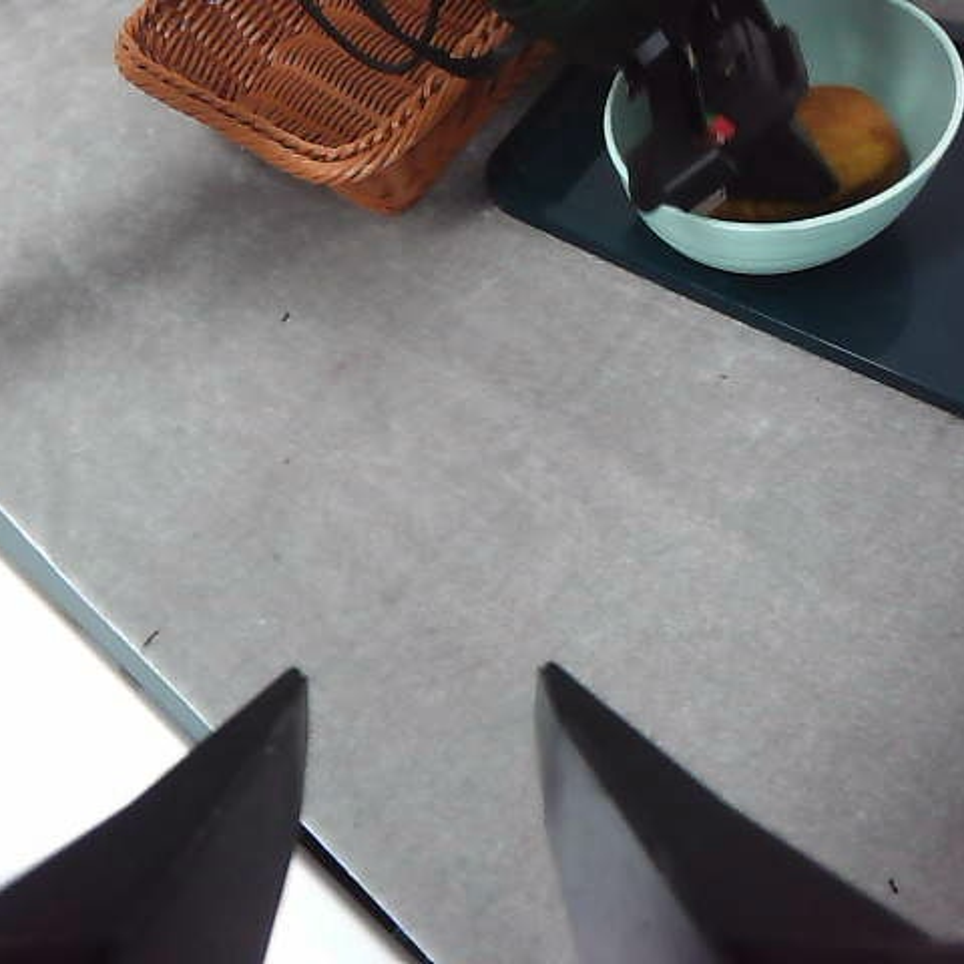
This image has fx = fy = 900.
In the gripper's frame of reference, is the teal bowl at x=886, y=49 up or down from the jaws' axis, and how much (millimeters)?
99 millimeters up
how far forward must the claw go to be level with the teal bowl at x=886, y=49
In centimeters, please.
26.3 centimeters
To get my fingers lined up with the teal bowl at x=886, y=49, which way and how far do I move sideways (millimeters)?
172 millimeters to the right
